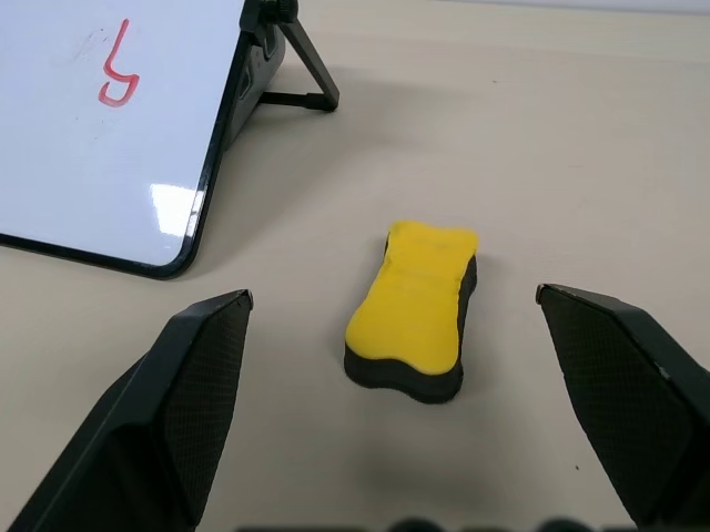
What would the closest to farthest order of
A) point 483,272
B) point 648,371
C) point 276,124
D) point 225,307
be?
point 648,371 → point 225,307 → point 483,272 → point 276,124

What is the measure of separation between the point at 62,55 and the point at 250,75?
0.089m

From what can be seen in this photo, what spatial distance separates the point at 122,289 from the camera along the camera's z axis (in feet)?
0.601

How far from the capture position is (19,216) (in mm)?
197

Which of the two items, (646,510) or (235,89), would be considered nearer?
(646,510)

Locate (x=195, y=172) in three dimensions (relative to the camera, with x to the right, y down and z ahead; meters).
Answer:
(-0.066, -0.040, 0.189)

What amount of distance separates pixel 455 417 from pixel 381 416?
2.4 centimetres

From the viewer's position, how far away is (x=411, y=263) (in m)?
0.162

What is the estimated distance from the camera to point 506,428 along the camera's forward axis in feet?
0.443

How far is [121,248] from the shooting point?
187mm

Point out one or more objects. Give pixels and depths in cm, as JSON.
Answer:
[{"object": "eraser", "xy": [414, 310], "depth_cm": 14.7}]

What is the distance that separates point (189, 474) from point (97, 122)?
7.50 inches

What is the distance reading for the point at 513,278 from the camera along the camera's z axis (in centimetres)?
17.9

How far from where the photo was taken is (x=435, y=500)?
122 mm

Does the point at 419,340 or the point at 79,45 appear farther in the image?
the point at 79,45

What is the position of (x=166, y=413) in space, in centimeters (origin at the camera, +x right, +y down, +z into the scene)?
(-2.5, 2.1, 6.1)

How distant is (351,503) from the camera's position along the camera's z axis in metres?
0.122

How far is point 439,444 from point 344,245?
0.308 feet
